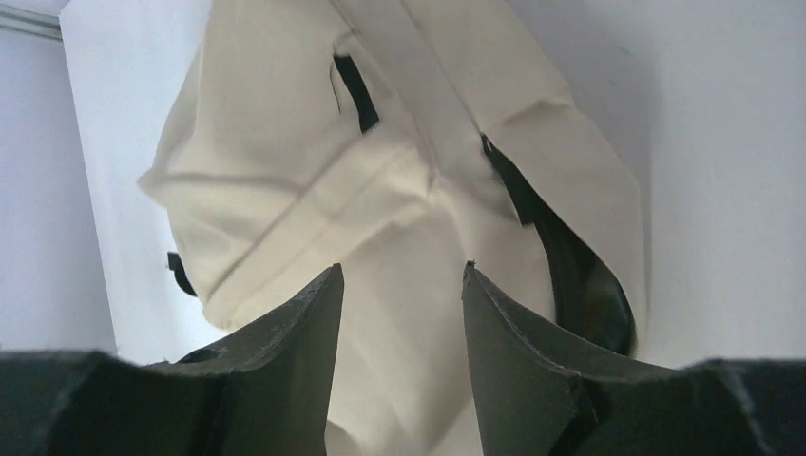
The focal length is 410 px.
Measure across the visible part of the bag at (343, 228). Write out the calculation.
Actual size ≈ 27.4 cm
Edge pixels: (208, 319), (565, 82)
Size in pixels = √((565 - 208)² + (319 - 82)²) = 429 px
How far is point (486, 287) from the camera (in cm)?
11.9
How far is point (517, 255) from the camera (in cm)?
22.0
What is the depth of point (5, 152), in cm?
65.3
